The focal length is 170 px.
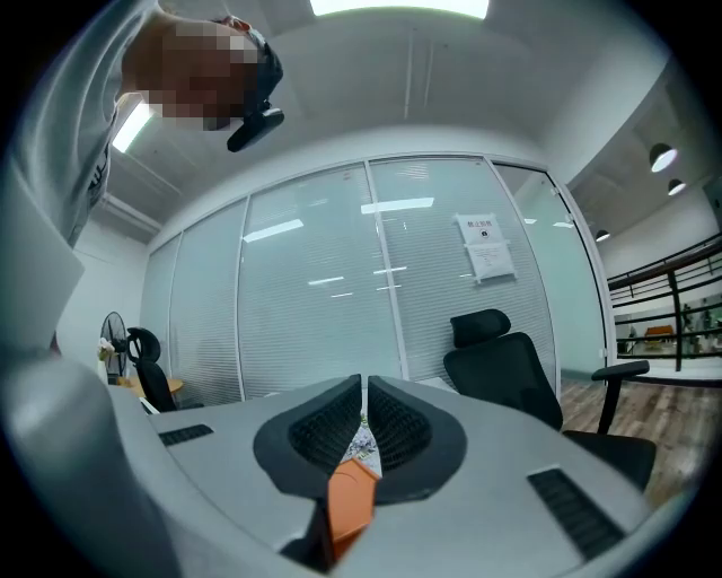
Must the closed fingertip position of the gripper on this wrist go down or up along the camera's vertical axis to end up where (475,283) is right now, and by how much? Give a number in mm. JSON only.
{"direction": "up", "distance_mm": 84}

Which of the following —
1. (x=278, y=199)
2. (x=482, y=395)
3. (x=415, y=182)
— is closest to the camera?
(x=482, y=395)

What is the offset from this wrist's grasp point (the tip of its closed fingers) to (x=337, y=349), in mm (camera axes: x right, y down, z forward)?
(-146, 311, 880)

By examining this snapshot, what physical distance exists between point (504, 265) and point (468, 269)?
0.977ft

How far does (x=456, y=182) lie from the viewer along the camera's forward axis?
1.181 m

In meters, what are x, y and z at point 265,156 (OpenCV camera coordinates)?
(-1.136, -1.540, 1.530)

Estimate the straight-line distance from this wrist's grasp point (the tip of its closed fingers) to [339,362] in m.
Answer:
0.957

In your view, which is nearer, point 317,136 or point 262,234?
point 262,234

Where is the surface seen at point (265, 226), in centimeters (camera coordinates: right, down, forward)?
(-81.4, -52.0, 126.4)

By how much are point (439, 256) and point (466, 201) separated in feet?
1.868

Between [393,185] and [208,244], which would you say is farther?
[208,244]

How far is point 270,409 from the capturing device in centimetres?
6.0

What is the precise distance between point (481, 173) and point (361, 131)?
4.206ft

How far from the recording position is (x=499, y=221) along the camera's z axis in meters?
1.068

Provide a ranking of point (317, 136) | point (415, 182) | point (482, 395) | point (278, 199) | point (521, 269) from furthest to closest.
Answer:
point (317, 136) → point (278, 199) → point (415, 182) → point (521, 269) → point (482, 395)

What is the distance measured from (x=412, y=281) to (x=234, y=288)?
1.349m

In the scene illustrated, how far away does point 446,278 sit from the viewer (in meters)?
1.015

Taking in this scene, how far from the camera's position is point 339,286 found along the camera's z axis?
1.070 m

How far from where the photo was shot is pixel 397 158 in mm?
1285

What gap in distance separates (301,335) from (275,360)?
26.2cm

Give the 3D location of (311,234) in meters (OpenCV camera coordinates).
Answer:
(-0.375, -0.397, 1.183)

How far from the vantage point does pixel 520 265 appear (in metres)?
0.978

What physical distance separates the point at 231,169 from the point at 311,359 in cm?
243.4

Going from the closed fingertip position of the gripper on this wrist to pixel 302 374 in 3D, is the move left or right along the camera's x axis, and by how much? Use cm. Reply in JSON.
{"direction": "left", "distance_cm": 37.3}

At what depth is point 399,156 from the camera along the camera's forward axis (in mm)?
1272

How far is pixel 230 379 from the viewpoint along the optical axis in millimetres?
1030

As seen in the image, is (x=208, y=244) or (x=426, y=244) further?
(x=208, y=244)
